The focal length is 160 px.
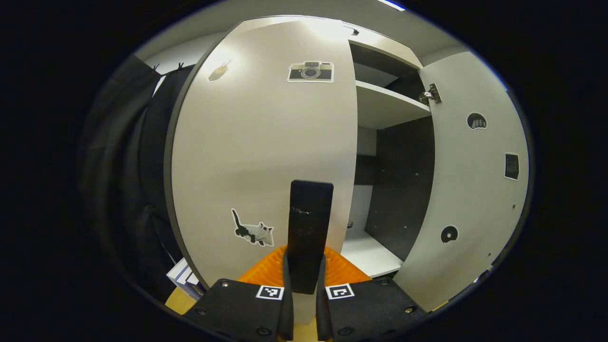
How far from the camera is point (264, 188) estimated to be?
0.156 meters

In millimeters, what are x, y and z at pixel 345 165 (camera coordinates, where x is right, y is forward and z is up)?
(43, 147, 10)

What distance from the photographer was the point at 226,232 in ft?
0.545

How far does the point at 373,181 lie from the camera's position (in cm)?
54.1

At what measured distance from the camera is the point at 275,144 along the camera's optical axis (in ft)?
0.492

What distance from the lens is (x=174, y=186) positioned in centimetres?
16.2

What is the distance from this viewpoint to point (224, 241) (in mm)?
168

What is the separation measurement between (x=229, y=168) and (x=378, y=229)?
51.5 cm

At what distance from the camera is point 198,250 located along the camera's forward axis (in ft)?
0.575

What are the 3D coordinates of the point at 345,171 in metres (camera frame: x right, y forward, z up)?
(0.043, 0.148, 0.002)

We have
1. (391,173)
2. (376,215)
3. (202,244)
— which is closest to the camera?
(202,244)

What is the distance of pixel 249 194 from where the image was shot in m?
0.157

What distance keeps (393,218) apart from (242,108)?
48.5 cm

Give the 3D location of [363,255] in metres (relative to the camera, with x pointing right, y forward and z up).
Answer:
(0.181, 0.366, -0.278)

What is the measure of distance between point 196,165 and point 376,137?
1.884 ft

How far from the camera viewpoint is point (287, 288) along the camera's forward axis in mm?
70

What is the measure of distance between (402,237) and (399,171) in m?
0.220

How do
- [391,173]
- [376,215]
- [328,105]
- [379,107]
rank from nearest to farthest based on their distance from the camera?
[328,105] < [379,107] < [391,173] < [376,215]

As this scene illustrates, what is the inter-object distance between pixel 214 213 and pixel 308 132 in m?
0.158

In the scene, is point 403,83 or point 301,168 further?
point 403,83

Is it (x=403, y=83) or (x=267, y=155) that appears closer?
(x=267, y=155)

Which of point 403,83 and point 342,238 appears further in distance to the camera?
point 403,83

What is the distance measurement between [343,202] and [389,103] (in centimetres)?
28.0
